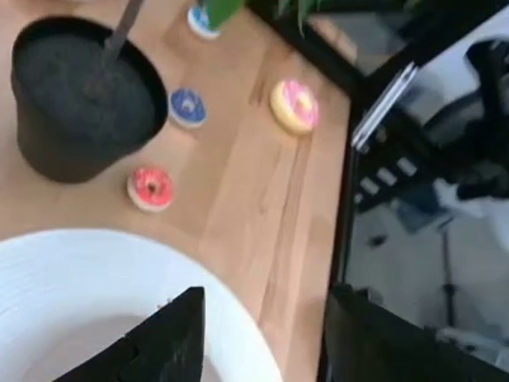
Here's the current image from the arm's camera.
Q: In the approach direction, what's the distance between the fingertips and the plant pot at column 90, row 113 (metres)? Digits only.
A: 0.227
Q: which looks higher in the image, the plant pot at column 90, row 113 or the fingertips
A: The plant pot at column 90, row 113.
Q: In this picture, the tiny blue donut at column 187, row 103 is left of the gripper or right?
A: left
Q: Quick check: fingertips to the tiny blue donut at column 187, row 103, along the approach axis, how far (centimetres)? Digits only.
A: 40.5
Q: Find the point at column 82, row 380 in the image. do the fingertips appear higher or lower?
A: Higher.
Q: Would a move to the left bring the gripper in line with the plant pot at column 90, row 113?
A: Yes.
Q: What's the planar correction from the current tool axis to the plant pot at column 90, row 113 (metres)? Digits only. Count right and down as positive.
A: (-0.105, -0.034)
